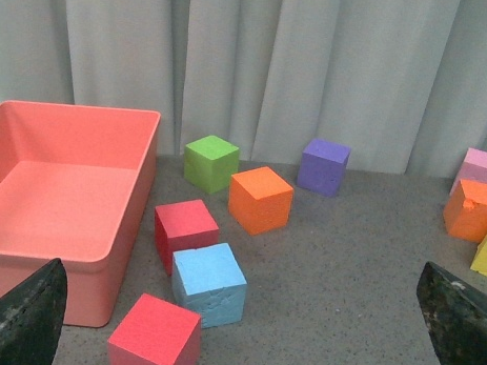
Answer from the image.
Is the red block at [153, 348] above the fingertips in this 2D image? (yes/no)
No.
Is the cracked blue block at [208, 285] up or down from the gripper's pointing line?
You'd move down.
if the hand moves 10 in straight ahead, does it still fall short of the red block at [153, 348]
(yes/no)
no
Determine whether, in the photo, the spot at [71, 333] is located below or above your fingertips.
In the photo, the spot at [71, 333] is below the fingertips.
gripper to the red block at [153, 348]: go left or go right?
Confirmed: left.
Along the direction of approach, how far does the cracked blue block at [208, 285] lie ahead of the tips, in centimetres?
23 cm along the approach axis.
